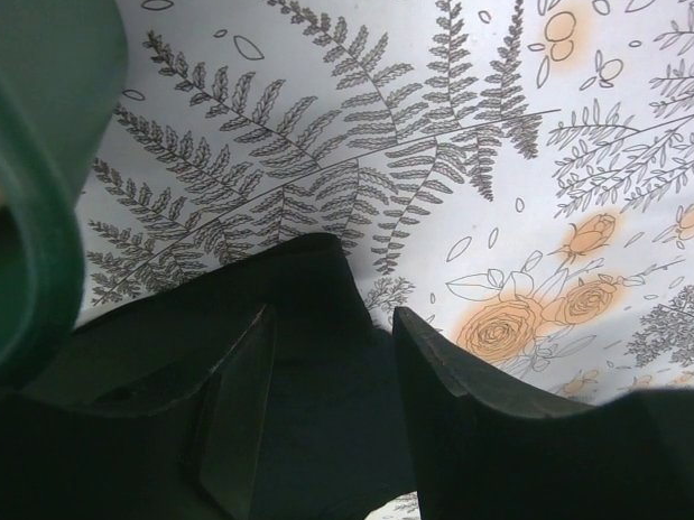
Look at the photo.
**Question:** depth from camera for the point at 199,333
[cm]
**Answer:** 16 centimeters

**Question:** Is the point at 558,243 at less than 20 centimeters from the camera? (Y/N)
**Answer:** Y

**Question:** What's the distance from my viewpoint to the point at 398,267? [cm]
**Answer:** 16 centimeters

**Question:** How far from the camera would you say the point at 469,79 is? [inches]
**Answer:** 5 inches

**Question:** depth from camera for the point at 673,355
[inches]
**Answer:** 9 inches

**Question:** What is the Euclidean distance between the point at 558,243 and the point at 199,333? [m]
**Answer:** 0.14 meters

